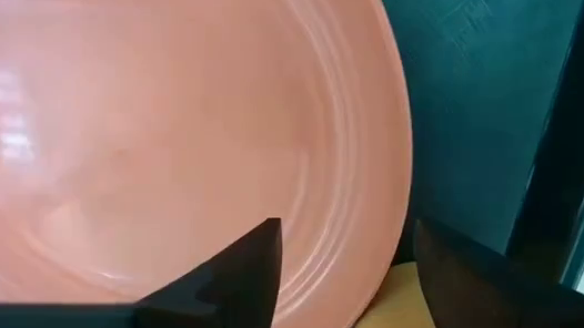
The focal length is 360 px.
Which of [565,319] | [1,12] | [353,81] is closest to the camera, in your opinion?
[565,319]

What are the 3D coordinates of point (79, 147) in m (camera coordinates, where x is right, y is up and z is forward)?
(-0.101, 0.008, 0.178)

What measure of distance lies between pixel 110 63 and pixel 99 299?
122 mm

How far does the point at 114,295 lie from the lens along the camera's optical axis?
194mm

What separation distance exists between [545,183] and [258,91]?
13.3 cm

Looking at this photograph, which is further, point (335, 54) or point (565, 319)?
point (335, 54)

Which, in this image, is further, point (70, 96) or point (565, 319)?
point (70, 96)

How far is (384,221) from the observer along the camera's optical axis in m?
0.15

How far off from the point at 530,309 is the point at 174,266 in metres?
0.17

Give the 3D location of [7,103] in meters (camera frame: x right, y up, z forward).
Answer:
(-0.131, 0.028, 0.174)

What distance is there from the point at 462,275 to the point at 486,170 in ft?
0.34

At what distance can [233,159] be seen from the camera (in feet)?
0.56

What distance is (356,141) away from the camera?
14.8 centimetres

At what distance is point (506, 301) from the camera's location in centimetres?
5.8

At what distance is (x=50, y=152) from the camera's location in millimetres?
179

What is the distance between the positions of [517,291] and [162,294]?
0.06 meters

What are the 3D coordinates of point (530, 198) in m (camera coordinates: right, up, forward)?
(0.109, -0.016, 0.157)

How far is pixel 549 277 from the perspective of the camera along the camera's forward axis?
0.15m

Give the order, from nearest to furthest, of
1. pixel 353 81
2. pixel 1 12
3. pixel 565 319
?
1. pixel 565 319
2. pixel 353 81
3. pixel 1 12

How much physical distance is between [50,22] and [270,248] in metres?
0.15

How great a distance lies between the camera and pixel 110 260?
0.629ft

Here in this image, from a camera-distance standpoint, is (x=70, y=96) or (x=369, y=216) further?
(x=70, y=96)

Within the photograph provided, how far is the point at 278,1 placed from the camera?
0.467 feet
